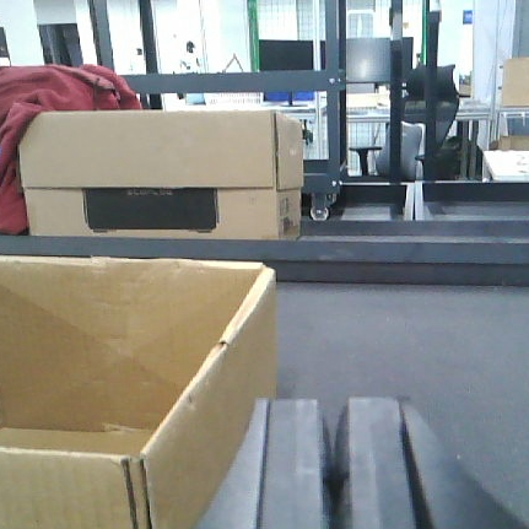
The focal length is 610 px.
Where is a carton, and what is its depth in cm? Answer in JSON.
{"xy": [216, 174], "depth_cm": 109.0}
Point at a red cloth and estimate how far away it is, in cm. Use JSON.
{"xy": [14, 92], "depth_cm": 113.6}
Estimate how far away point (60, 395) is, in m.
0.650
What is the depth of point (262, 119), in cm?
105.5
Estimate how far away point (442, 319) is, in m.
0.915
